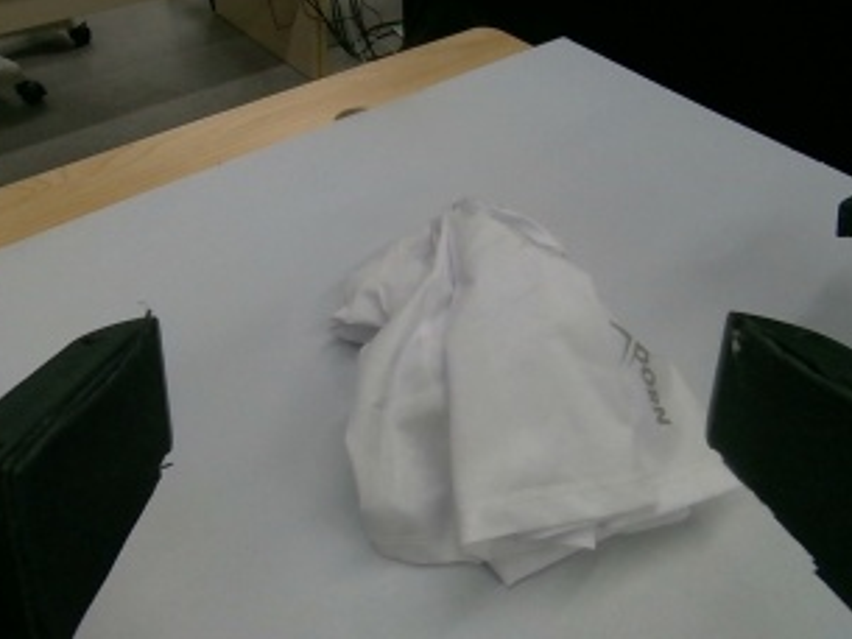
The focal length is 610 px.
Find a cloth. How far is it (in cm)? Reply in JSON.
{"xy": [529, 450], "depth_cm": 24.1}
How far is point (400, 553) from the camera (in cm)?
26.0
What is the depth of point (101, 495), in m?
0.075
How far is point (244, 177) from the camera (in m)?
0.444
